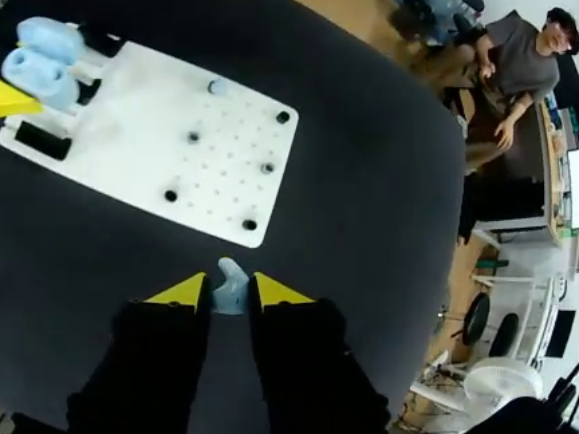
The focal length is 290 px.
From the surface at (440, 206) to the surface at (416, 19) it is 164.2 centimetres.
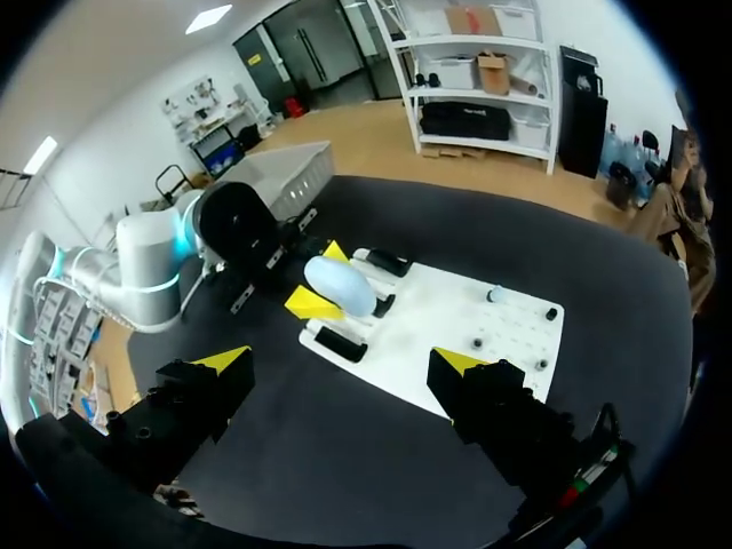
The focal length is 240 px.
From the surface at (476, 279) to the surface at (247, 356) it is 26.9 centimetres.
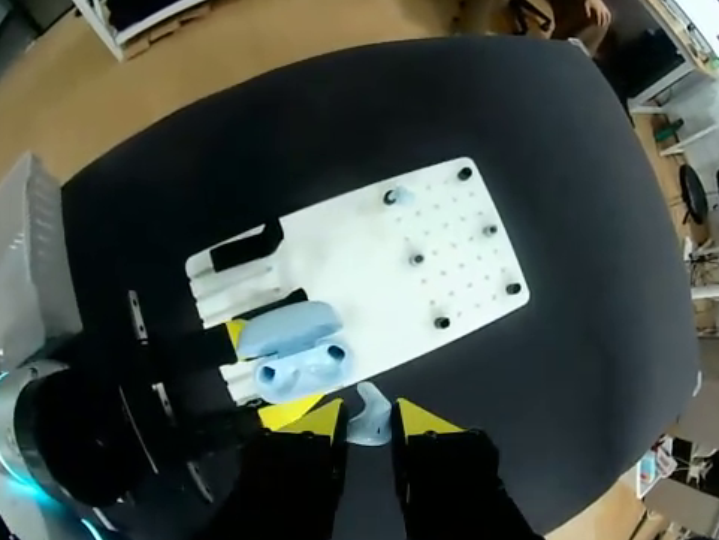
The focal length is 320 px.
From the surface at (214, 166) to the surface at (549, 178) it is 36.7 centimetres.
